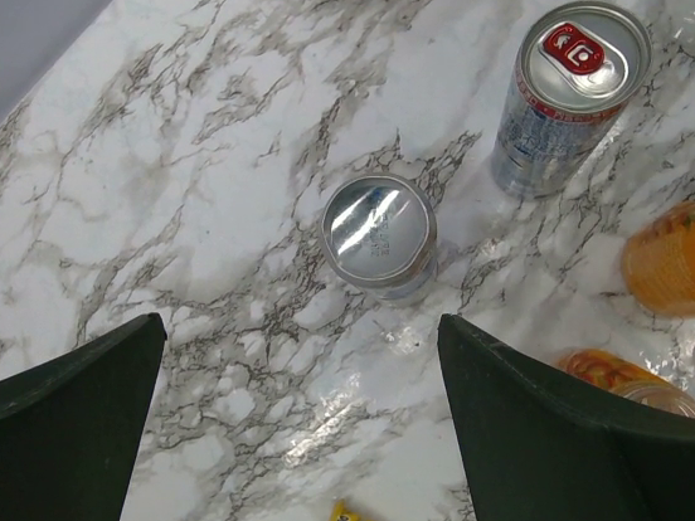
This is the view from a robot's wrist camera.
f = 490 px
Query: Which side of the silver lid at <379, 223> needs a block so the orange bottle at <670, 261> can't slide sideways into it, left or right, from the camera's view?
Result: right
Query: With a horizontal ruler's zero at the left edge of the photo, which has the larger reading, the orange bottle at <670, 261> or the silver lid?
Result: the orange bottle
